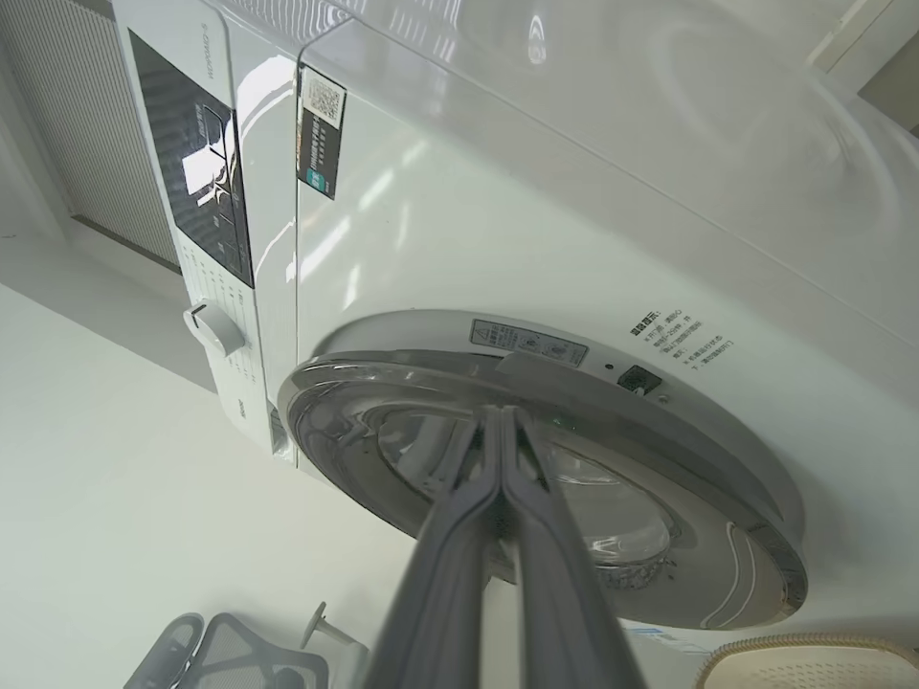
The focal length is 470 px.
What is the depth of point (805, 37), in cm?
78.1
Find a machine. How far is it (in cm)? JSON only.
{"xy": [537, 207], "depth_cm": 23.6}
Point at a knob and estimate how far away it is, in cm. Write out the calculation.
Position in the image: (213, 328)
Edges: (192, 307), (235, 350)
Size in the image = √((235 - 192)² + (350 - 307)²) = 61 px
True size ≈ 5.6 cm
Depth = focal length · true size / size in the image = 470 · 5.6 / 61 = 43.1 cm
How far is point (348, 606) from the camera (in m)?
1.656
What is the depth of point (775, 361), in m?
0.254
